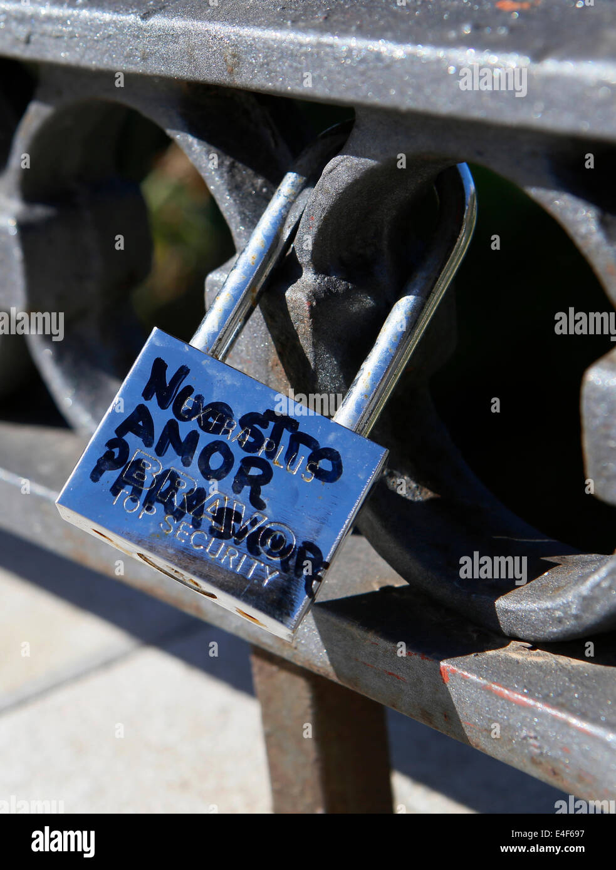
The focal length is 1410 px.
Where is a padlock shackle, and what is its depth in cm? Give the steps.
Pixel: (414, 305)
Edges: (354, 430), (471, 176)
Apparent span = √((471 - 354)² + (430 - 176)²) = 280 px
Physical span ≈ 5.2 cm
Distance = focal length · physical span / apparent span = 1410 · 5.2 / 280 = 26.2 cm
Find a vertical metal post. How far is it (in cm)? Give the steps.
Pixel: (321, 741)
Edges: (254, 647), (368, 812)
Apparent span = √((368 - 254)² + (812 - 647)²) = 201 px
Physical span ≈ 4.7 cm
Distance = focal length · physical span / apparent span = 1410 · 4.7 / 201 = 33.0 cm
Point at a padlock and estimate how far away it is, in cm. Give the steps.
Pixel: (245, 446)
Edges: (158, 568), (461, 164)
Apparent span = √((461 - 158)² + (568 - 164)²) = 505 px
Physical span ≈ 9.0 cm
Distance = focal length · physical span / apparent span = 1410 · 9.0 / 505 = 25.1 cm
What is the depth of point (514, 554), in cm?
28.1
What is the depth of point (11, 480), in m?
0.36
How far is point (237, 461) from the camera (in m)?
0.25
